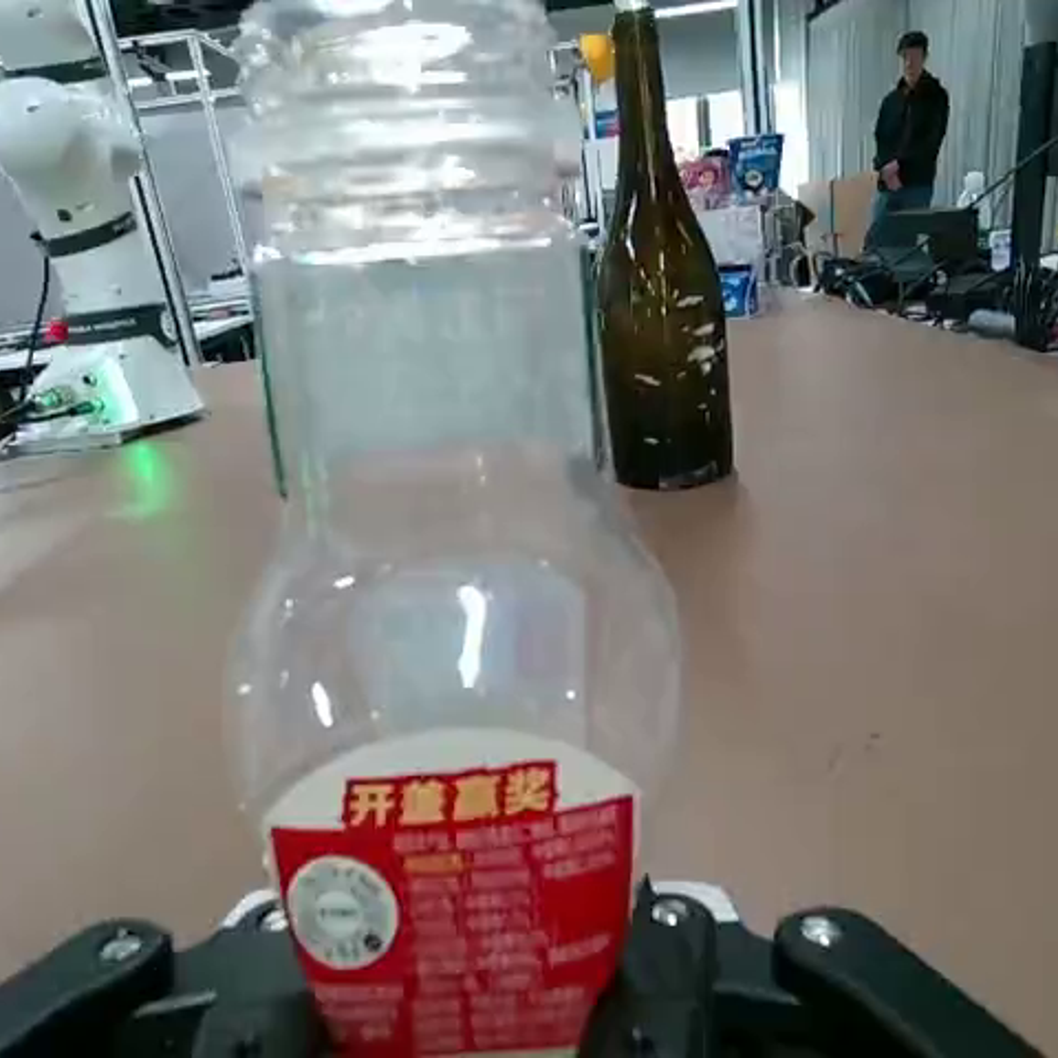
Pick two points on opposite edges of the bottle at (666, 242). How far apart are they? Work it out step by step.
Actual span: about 6.4 cm
Edge pixels: (604, 249), (703, 239)
Apparent span = sqrt((703 - 604)^2 + (249 - 239)^2) = 100 px
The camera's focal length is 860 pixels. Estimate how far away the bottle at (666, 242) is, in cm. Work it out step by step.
Depth = focal length * actual span / apparent span = 860 * 6.4 / 100 = 55.0 cm
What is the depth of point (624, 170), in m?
0.543
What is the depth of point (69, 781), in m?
0.337
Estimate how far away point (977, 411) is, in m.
0.670
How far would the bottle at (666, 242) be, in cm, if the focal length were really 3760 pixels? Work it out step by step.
Depth = focal length * actual span / apparent span = 3760 * 6.4 / 100 = 240.6 cm
